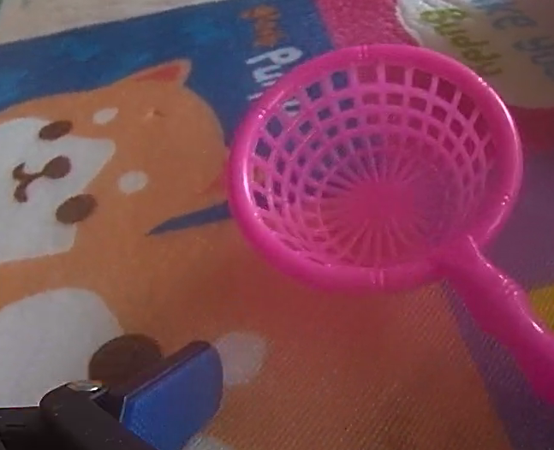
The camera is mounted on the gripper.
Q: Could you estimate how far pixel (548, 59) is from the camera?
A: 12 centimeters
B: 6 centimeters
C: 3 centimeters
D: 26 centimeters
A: D
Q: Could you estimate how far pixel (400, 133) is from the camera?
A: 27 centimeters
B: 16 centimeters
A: B
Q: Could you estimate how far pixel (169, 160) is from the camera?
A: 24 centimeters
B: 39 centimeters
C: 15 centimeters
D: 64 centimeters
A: A
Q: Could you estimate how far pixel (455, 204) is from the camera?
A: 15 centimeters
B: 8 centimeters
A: A
